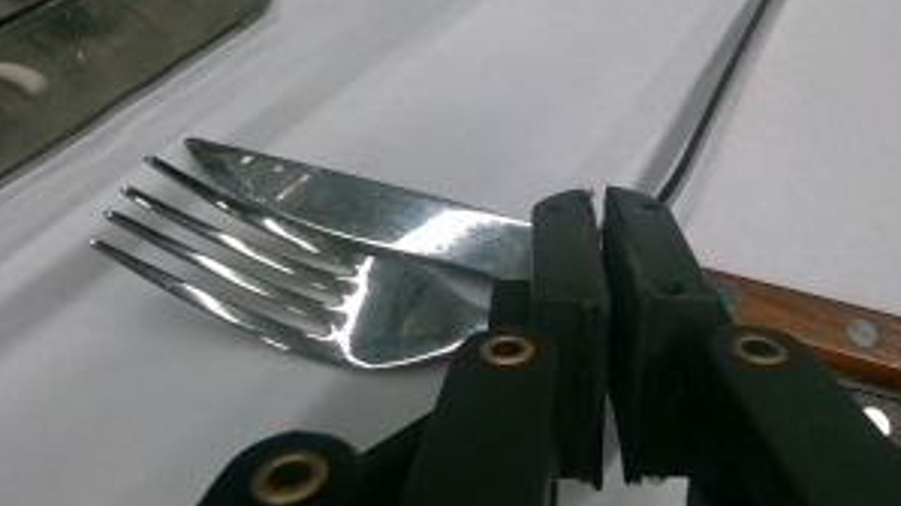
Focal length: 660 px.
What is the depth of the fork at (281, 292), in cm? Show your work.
True size ≈ 2.3 cm
Edge pixels: (262, 341), (306, 233)
Size in pixels = √((306 - 262)² + (341 - 233)²) = 117 px
Distance = focal length × true size / size in pixels = 660 × 2.3 / 117 = 13.0 cm
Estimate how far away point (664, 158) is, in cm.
15.8
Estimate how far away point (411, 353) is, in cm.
12.6
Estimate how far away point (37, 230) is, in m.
0.129
